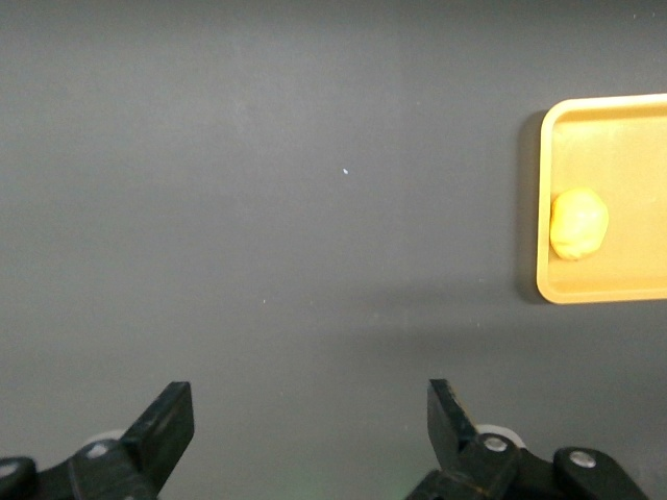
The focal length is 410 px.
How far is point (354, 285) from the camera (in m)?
0.571
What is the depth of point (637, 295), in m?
0.542
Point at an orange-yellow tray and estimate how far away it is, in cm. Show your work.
Pixel: (602, 143)
Edges: (601, 98), (601, 301)
Size in the image = 301 - 98 = 203 px
Physical size ≈ 26.4 cm
Distance from the camera = focal length * physical size / size in the image = 410 * 26.4 / 203 = 53.3 cm
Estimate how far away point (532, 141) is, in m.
0.534
